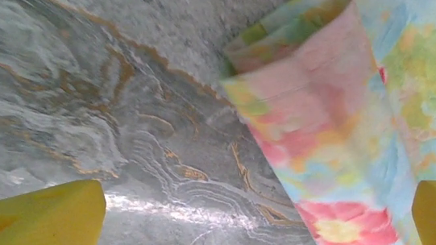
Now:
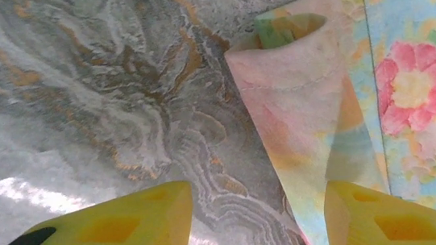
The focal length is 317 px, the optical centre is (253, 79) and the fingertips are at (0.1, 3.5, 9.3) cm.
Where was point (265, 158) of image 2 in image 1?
[218, 144]
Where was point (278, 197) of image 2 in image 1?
[239, 177]
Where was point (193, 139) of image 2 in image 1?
[144, 139]
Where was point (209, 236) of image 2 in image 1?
[182, 219]
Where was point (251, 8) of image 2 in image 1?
[169, 14]
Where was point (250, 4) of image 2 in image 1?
[167, 10]
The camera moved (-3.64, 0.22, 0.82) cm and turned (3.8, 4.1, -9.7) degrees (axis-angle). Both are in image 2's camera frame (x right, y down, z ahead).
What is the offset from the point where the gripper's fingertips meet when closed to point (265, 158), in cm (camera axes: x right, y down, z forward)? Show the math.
Match in image 1: (218, 144)
Lens distortion: small
With the camera's turn undone = (218, 144) rotated by (-3.8, -4.1, 9.7) degrees = (182, 158)
Parallax in x = 182 - 265 = -83 px
Pixels from centre = 182 - 253 = -71 px
Depth = (focal length × move right - pixels from centre × move ahead) / parallax = (317 × (-3.64) - (-71) × 0.82) / (-83) = (-1153.88 - (-58.22)) / (-83) = -1095.66 / (-83) = 13.2 cm
Right of the camera = (x - centre x) × depth / focal length = (265 - 253) × 13.2 / 317 = 0.5 cm
Down from the camera = (y - centre y) × depth / focal length = (158 - 79) × 13.2 / 317 = 3.3 cm
Offset = (right, down, depth) - fingertips = (0.5, 3.3, 13.2) - (0.1, 3.5, 9.3) = (0.4, -0.2, 3.9) cm
If I closed now, would that point be between the fingertips? no
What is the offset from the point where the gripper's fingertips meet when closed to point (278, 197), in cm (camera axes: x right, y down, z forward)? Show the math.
Match in image 1: (239, 177)
Lens distortion: small
With the camera's turn undone = (239, 177) rotated by (-3.8, -4.1, 9.7) degrees = (197, 195)
Parallax in x = 197 - 278 = -81 px
Pixels from centre = 197 - 253 = -56 px
Depth = (focal length × move right - pixels from centre × move ahead) / parallax = (317 × (-3.64) - (-56) × 0.82) / (-81) = (-1153.88 - (-45.92)) / (-81) = -1107.96 / (-81) = 13.7 cm
Right of the camera = (x - centre x) × depth / focal length = (278 - 253) × 13.7 / 317 = 1.1 cm
Down from the camera = (y - centre y) × depth / focal length = (197 - 79) × 13.7 / 317 = 5.1 cm
Offset = (right, down, depth) - fingertips = (1.1, 5.1, 13.7) - (0.1, 3.5, 9.3) = (1.0, 1.6, 4.4) cm
If I closed now, would that point be between the fingertips? no
